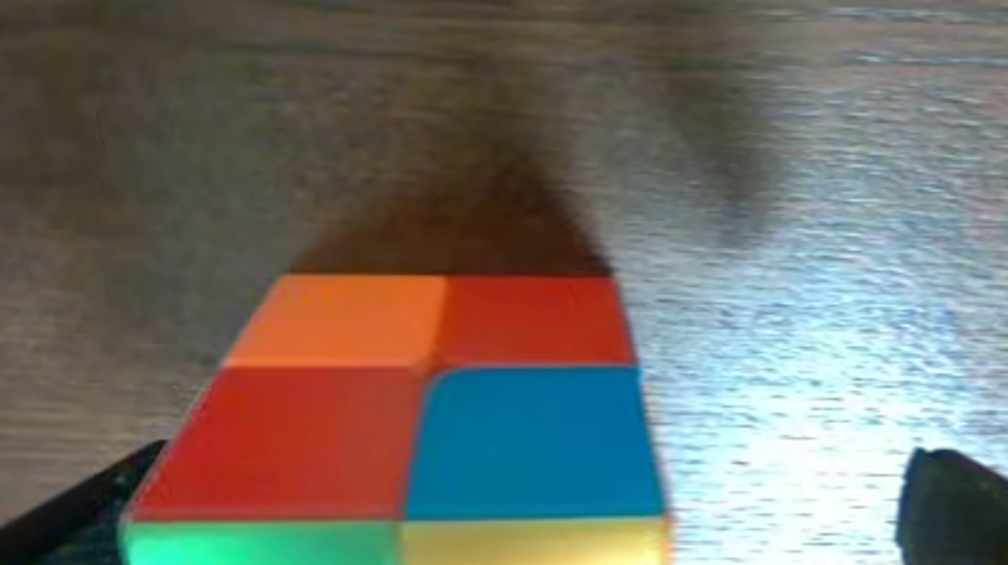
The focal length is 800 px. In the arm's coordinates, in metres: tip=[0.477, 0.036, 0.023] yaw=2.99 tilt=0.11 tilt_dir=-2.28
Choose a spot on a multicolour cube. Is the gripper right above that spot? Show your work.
Multicolour cube: at (404, 492)
Where the gripper would land: (556, 486)
Gap right in the picture ~ -0.015 m
Gap up in the picture ~ 0.014 m
Picture right, in the arm's axes = (cos(yaw), sin(yaw)) = (cos(2.99), sin(2.99)) = (-0.989, 0.151)
Picture up, in the arm's axes = (-sin(yaw), cos(yaw)) = (-0.151, -0.989)
Move = gap right * picture right + gap up * picture up = -0.015 * (-0.989, 0.151) + 0.014 * (-0.151, -0.989) = (0.013, -0.016) m
New position = tip + move = (0.477, 0.036) + (0.013, -0.016) = (0.490, 0.020) m
Length of the move = sqrt(0.013**2 + (-0.016)**2) = 0.021 m
Lined up (within 0.02 m)? 0.021 >= 0.02, so no
